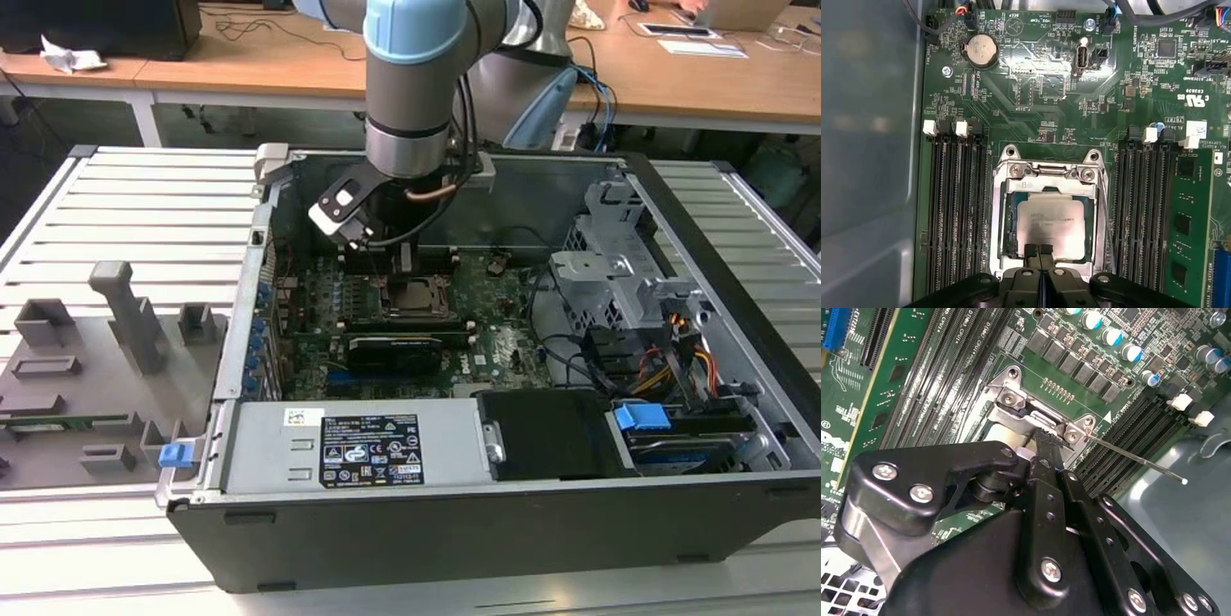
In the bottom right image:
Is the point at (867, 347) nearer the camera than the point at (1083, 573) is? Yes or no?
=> no
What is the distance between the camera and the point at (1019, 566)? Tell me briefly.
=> Close to 6.5 cm.
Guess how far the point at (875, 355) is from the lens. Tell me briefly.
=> Roughly 12.6 cm from the viewpoint.
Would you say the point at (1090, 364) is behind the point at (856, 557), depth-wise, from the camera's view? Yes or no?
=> yes
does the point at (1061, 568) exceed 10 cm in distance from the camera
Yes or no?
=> no
